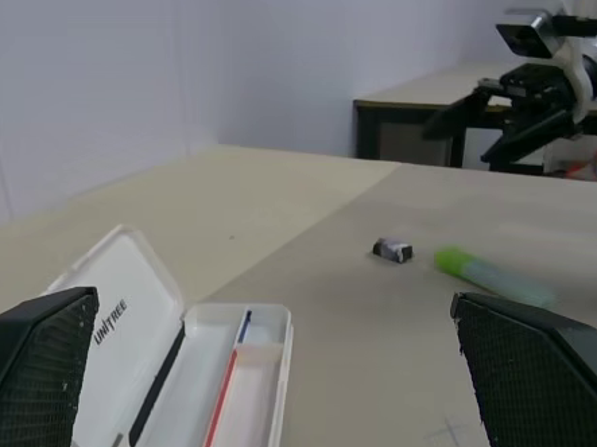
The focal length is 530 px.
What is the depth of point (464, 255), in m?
0.50
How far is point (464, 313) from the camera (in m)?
0.10
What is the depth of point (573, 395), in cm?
6.8
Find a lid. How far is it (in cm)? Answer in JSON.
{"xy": [127, 373], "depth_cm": 32.6}
